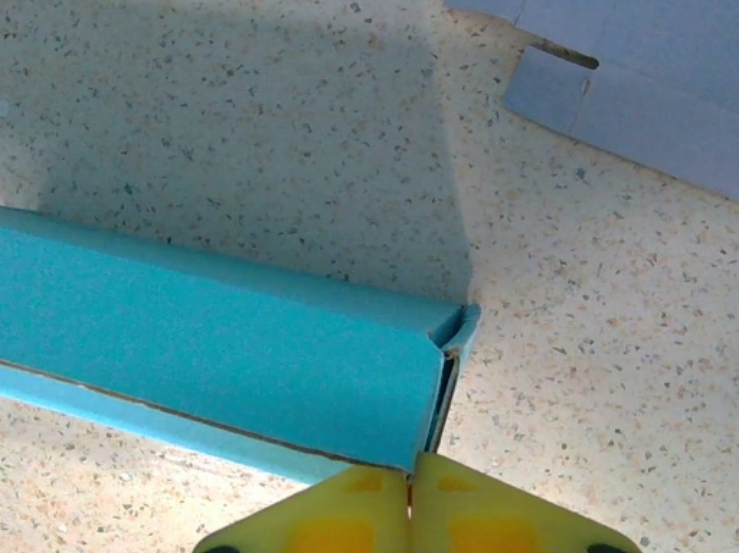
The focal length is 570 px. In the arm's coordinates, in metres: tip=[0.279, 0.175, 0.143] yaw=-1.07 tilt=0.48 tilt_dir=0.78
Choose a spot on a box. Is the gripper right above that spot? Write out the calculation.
Box: at (283, 372)
Going straight down, the gripper lands at: (458, 364)
Error right in the image: about -0.020 m
Error up in the image: about 0.019 m
Image right, in the arm's axes = (cos(yaw), sin(yaw)) = (cos(-1.07), sin(-1.07)) = (0.480, -0.877)
Image up, in the arm's axes = (-sin(yaw), cos(yaw)) = (0.877, 0.480)
Move = error right * image right + error up * image up = -0.020 * (0.480, -0.877) + 0.019 * (0.877, 0.480) = (0.007, 0.027) m
Goal = tip + move = (0.279, 0.175) + (0.007, 0.027) = (0.286, 0.202) m
Length of the move = sqrt(0.007^2 + 0.027^2) = 0.028 m
Lined up (within 0.02 m)? 0.028 >= 0.02, so no
